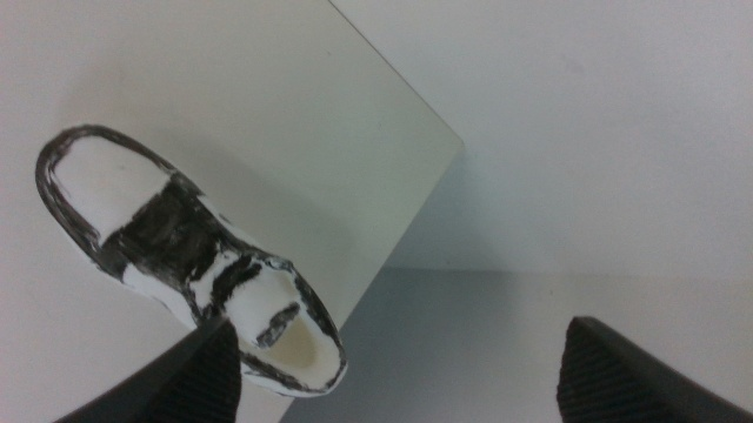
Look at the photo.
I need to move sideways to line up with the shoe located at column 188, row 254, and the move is 9 centimetres to the left.
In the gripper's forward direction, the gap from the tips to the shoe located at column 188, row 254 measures 10 centimetres.
